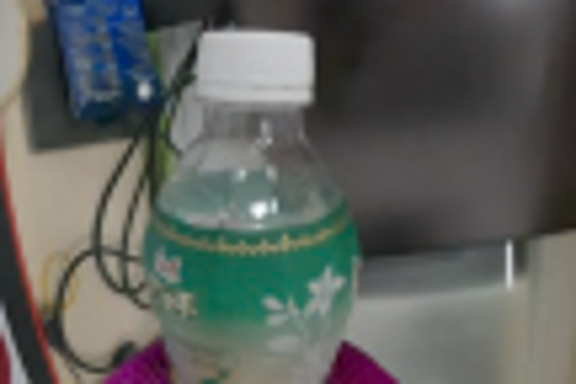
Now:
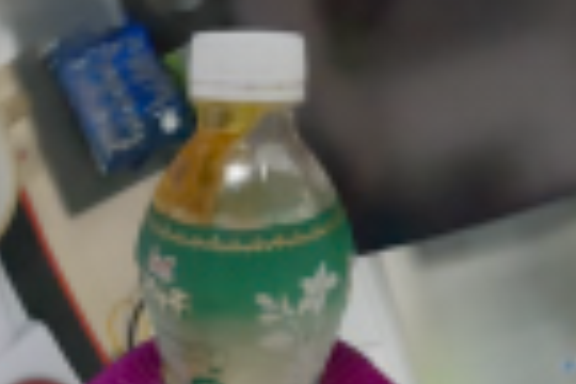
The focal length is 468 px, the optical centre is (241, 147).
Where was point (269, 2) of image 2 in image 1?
out of view
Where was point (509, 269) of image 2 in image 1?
[430, 306]
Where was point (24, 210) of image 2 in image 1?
out of view
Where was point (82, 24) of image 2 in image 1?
out of view
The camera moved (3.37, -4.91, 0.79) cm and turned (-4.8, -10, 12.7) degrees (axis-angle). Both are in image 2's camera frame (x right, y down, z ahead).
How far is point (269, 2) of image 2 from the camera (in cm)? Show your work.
In image 1: out of view, so can't triangulate
Estimated depth ~ 31.6 cm
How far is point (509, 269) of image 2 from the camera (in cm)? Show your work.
In image 1: (430, 306)
Lens distortion: too large to triangulate
Estimated depth ~ 42.3 cm
